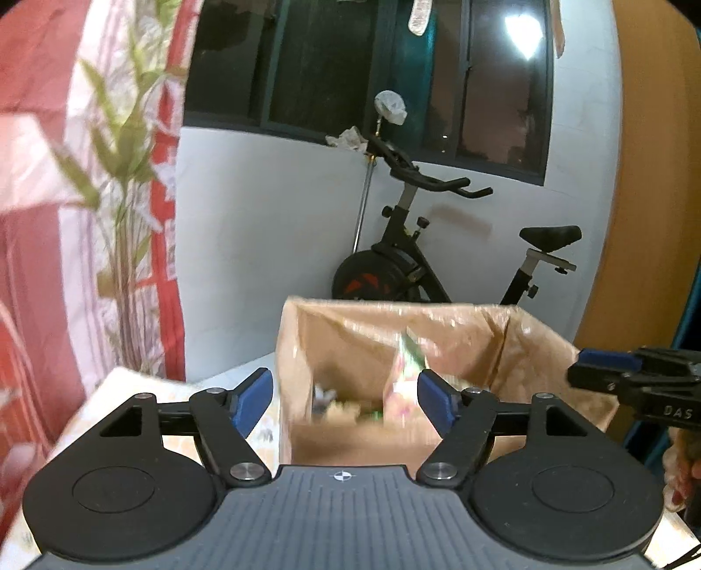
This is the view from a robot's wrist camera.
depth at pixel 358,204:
169.5cm
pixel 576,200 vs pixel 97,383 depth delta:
60.6cm
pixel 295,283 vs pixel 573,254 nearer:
pixel 573,254
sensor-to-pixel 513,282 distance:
107.8cm
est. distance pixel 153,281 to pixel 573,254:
146.1cm
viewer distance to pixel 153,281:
63.7cm
